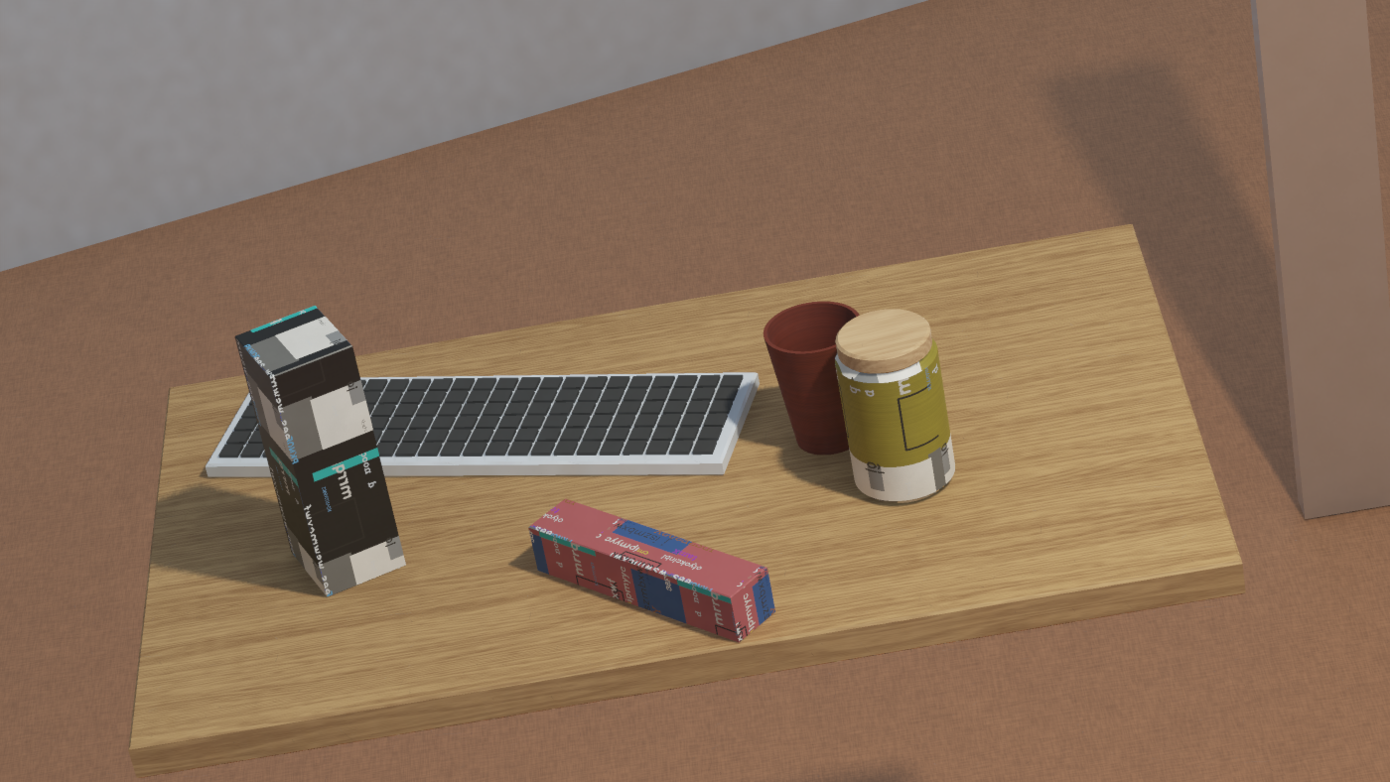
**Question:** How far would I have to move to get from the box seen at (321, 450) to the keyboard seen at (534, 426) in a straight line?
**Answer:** 0.24 m

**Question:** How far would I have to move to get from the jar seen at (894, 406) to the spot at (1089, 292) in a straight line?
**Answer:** 0.33 m

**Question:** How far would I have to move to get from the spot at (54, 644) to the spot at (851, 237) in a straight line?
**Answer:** 1.23 m

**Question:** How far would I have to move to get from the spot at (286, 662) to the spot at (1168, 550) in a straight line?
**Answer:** 0.66 m

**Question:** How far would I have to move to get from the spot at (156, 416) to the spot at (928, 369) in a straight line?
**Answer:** 2.40 m

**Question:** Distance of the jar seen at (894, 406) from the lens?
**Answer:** 2.87 m

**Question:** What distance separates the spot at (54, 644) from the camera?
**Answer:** 4.67 m

